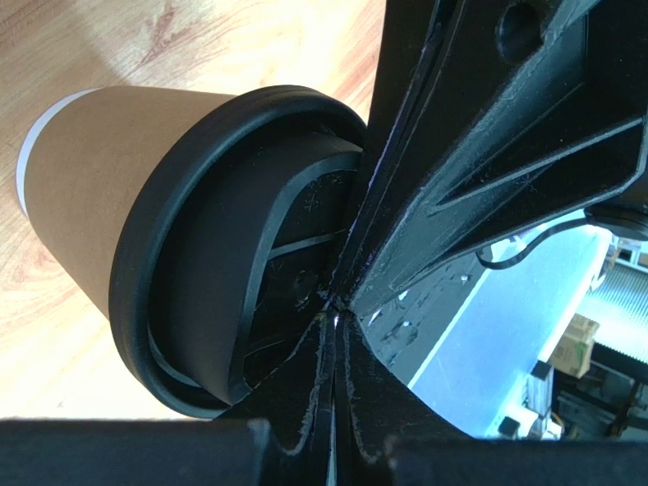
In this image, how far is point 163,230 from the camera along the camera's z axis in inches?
4.23

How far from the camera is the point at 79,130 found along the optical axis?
0.147m

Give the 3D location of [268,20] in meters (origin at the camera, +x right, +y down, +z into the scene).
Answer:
(-0.023, -0.093, 0.226)

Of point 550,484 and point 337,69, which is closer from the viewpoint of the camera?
point 550,484

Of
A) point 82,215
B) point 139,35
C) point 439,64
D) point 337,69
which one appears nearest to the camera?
point 439,64

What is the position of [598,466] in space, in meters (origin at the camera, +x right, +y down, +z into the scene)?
(0.016, 0.013, 0.031)

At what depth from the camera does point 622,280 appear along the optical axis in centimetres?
407.5

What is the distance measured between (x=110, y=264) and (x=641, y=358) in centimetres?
444.5

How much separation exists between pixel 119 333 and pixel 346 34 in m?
0.203

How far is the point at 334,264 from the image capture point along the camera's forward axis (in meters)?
0.134

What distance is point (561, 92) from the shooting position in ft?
0.379

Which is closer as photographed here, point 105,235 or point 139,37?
point 105,235

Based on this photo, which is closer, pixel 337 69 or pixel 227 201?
pixel 227 201

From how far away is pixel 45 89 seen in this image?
0.559 ft

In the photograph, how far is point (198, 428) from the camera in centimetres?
3.3

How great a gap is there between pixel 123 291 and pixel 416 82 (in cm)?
7.3

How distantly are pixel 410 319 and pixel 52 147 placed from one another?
12.69 inches

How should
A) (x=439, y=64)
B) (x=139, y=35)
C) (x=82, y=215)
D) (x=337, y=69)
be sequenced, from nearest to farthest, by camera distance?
(x=439, y=64)
(x=82, y=215)
(x=139, y=35)
(x=337, y=69)

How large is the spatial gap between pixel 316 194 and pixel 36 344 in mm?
138

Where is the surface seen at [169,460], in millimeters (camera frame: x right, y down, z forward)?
(-9, 13, 32)

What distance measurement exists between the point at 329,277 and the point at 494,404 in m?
0.668

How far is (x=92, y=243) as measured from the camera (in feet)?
0.412

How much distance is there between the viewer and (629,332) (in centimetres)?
389.2
